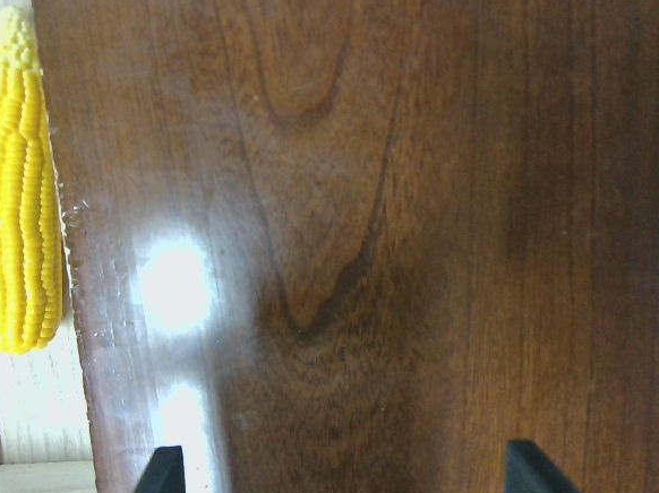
<question>How far must the fingertips go to be at the corn near (x=8, y=191)?
Options: 77.3 cm | 50.4 cm | 21.5 cm | 32.9 cm</question>
<answer>21.5 cm</answer>
